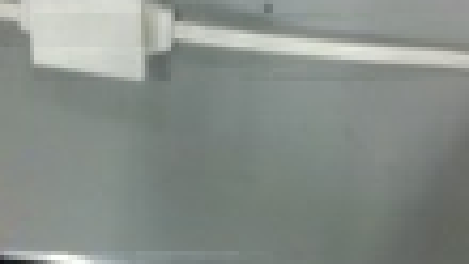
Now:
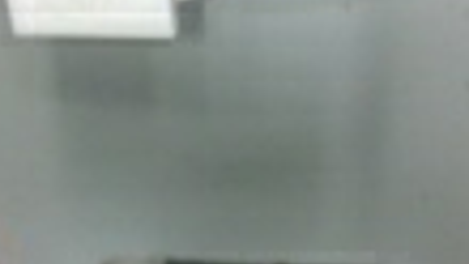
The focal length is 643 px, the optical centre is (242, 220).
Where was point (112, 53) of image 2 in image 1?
[101, 82]
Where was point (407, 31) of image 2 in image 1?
[306, 94]
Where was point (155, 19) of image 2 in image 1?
[133, 70]
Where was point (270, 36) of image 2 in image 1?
[213, 85]
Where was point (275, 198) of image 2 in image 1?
[206, 197]
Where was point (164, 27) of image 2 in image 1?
[138, 76]
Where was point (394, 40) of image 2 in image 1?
[297, 99]
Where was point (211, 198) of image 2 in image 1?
[160, 191]
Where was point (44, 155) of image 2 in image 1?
[42, 147]
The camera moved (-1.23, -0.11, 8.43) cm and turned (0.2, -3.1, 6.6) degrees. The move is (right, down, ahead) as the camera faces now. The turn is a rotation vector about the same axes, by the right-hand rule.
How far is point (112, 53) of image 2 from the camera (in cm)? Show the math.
Match in image 1: (101, 82)
Lens distortion: small
Without the rotation = (101, 82) rotated by (-0.2, 3.1, -6.6) degrees = (123, 101)
Shift in y = 101 - 53 = 48 px
Pixels from centre = 101 - 220 = -119 px
Depth = (focal length * move down - pixels from centre * move ahead) / shift = (643 * (-0.11) - (-119) * 8.43) / 48 = (-70.73 - (-1003.17)) / 48 = 932.44 / 48 = 19.4 cm
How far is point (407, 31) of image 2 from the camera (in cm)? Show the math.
Match in image 1: (306, 94)
Lens distortion: small
Without the rotation = (306, 94) rotated by (-0.2, 3.1, -6.6) degrees = (326, 87)
Shift in x = 326 - 407 = -81 px
Pixels from centre = 326 - 242 = 84 px
Depth = (focal length * move right - pixels from centre * move ahead) / shift = (643 * (-1.23) - 84 * 8.43) / (-81) = (-790.89 - 708.12) / (-81) = -1499.01 / (-81) = 18.5 cm
